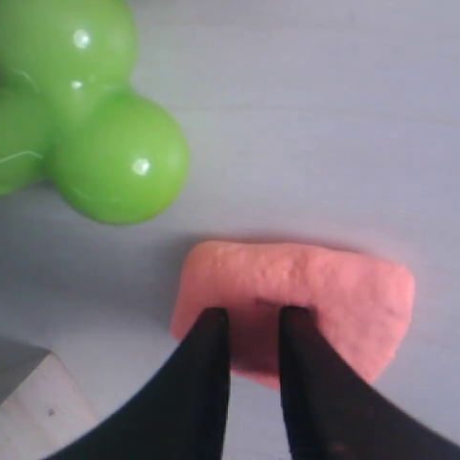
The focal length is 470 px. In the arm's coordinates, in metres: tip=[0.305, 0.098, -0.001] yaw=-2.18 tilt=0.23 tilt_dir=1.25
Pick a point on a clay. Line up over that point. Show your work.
Clay: at (338, 288)
Going straight down, the gripper lands at: (256, 344)
Offset right in the image ≈ 0.019 m
Offset up in the image ≈ 0.018 m
Image right, in the arm's axes = (cos(yaw), sin(yaw)) = (cos(-2.18), sin(-2.18)) = (-0.572, -0.820)
Image up, in the arm's axes = (-sin(yaw), cos(yaw)) = (0.820, -0.572)
Move = offset right · image right + offset up · image up = 0.019 · (-0.572, -0.820) + 0.018 · (0.820, -0.572) = (0.004, -0.026) m
Target = tip + move = (0.305, 0.098) + (0.004, -0.026) = (0.309, 0.072) m
Length of the move = √(0.004² + (-0.026)²) = 0.026 m
Lined up to begin with (within 0.02 m)? 0.026 ≥ 0.02, so no
